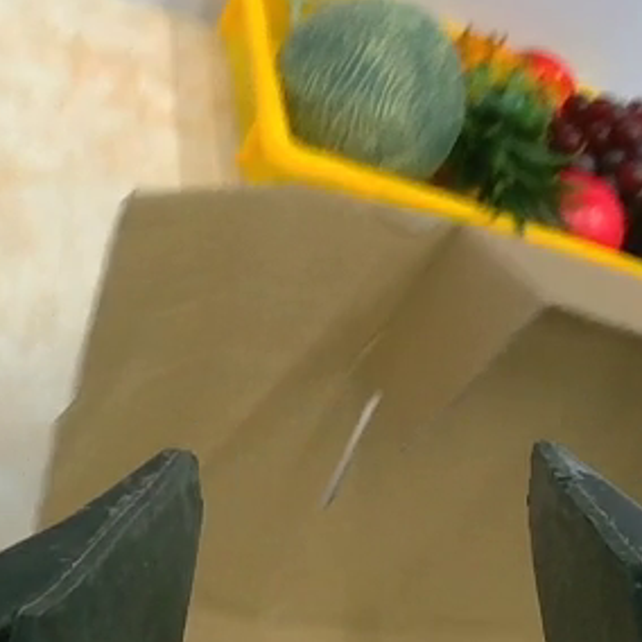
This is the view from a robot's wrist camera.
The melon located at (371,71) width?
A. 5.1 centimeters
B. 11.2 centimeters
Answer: B
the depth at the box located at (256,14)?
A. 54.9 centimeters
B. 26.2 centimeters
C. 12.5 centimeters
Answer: A
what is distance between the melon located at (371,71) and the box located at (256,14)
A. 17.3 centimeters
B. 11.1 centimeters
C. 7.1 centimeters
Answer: B
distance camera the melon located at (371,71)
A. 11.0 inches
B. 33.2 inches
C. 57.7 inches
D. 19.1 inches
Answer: D
